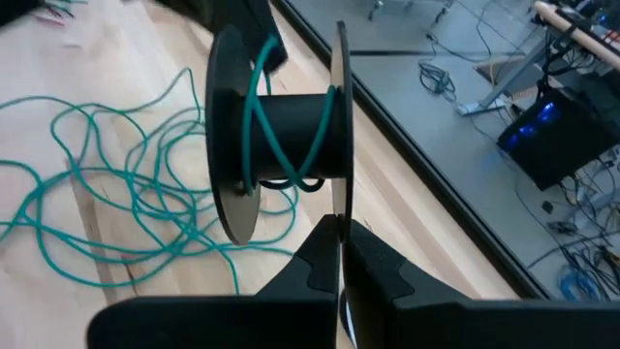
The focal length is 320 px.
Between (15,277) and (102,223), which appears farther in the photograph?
(102,223)

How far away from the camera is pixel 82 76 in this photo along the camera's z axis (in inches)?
12.50

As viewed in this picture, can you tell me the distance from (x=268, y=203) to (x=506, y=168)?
7.254ft

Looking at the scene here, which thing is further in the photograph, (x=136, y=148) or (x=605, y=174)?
(x=605, y=174)

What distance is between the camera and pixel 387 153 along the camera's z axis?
425 mm

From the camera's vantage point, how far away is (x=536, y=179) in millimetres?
2094

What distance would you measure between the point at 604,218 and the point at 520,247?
1.018 m

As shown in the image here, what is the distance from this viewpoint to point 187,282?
0.773 ft

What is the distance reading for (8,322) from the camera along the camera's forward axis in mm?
187

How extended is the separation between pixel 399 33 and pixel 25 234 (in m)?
3.114

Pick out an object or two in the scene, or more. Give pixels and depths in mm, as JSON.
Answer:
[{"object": "black spool", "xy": [290, 126], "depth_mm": 102}]

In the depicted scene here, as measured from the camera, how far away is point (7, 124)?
0.850ft

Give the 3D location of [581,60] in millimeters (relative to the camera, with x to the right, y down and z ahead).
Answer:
(1654, -707, 1901)

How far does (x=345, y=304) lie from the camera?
0.878 feet

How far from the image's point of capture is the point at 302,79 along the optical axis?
0.459m

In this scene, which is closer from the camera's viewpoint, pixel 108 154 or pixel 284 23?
pixel 108 154

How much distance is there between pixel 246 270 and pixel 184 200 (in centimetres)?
8.3

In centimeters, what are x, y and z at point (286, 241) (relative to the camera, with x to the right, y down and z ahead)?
(-2.3, 6.0, 28.7)
